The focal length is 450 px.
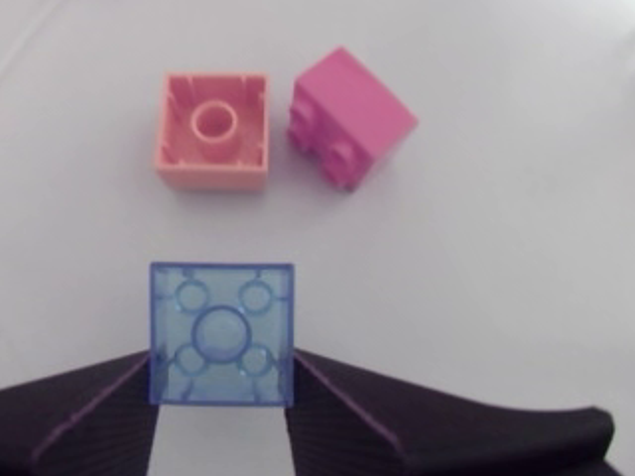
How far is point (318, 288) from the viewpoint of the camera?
13.9 centimetres

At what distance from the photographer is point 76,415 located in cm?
5.1

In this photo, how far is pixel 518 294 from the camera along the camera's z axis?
0.148 meters

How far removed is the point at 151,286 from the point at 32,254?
0.068 meters

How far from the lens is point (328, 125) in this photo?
0.122m

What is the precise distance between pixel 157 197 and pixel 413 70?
104 mm

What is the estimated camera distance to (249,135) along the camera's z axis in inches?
5.07

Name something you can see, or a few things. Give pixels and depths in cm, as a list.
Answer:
- orange brick (213, 129): 12.9 cm
- pink-red brick (352, 116): 11.8 cm
- translucent blue brick (223, 336): 9.6 cm

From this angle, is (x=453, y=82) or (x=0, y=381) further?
(x=453, y=82)

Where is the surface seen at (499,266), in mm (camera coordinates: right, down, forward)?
(64, 10, 148)

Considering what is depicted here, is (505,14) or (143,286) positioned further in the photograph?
(505,14)

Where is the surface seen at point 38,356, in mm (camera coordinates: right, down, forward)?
(-89, 40, 123)

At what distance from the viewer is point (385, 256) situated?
14.4 centimetres

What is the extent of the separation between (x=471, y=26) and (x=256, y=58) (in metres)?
0.092

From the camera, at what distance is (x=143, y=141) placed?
141mm

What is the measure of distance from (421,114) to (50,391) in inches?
5.63

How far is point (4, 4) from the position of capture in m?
0.146
